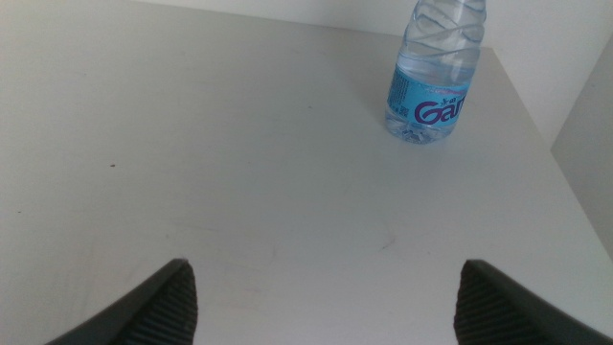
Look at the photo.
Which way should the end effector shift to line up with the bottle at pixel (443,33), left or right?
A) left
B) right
B) right
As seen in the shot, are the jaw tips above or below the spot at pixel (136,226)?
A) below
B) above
A) below
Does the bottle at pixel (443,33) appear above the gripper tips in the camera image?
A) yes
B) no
A) yes
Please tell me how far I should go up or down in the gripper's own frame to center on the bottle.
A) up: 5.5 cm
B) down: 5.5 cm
A) up: 5.5 cm
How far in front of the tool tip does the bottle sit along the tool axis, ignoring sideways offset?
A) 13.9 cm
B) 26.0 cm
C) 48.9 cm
B) 26.0 cm
